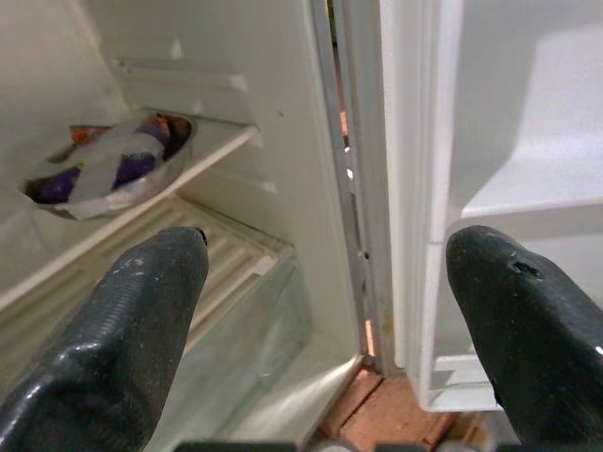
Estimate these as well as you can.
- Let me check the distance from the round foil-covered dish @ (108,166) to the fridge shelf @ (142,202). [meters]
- 0.04 m
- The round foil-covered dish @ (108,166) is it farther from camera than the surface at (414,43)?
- yes
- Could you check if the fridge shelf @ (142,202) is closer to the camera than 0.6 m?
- yes
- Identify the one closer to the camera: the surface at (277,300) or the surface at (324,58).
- the surface at (324,58)
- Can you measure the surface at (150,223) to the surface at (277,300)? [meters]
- 0.23 m
